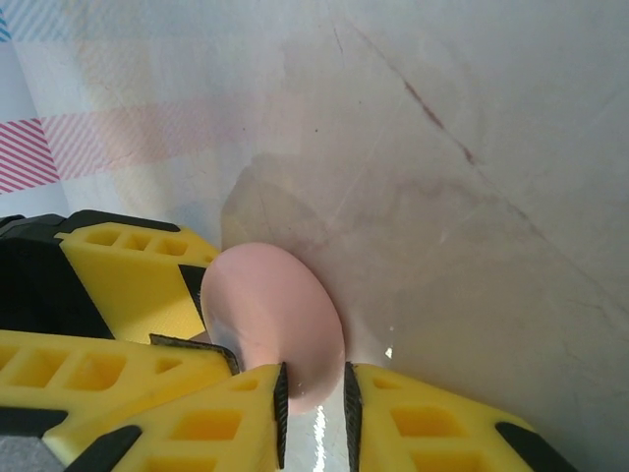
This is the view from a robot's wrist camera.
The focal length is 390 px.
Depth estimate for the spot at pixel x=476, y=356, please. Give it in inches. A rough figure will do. 3 in
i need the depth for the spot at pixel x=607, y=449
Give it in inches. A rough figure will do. 2 in
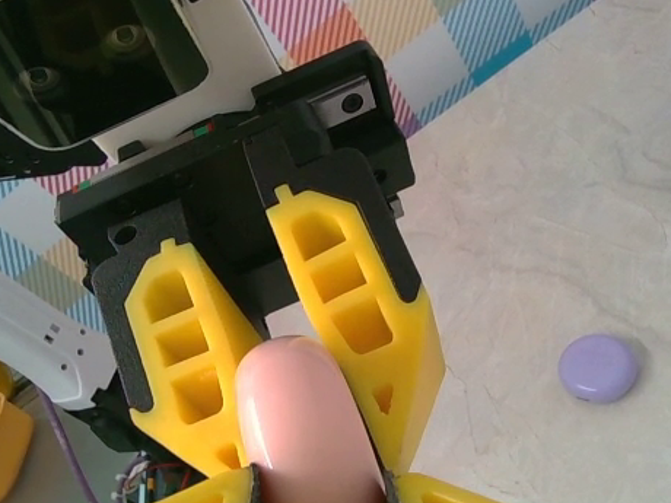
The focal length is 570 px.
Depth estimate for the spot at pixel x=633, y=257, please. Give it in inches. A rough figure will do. 18 in
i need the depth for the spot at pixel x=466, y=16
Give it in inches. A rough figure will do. 29 in
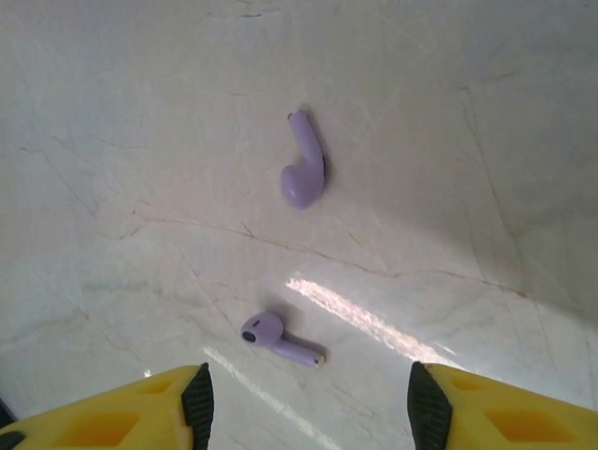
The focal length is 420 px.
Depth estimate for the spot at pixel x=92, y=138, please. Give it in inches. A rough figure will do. 8 in
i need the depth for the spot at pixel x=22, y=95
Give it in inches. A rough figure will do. 10 in
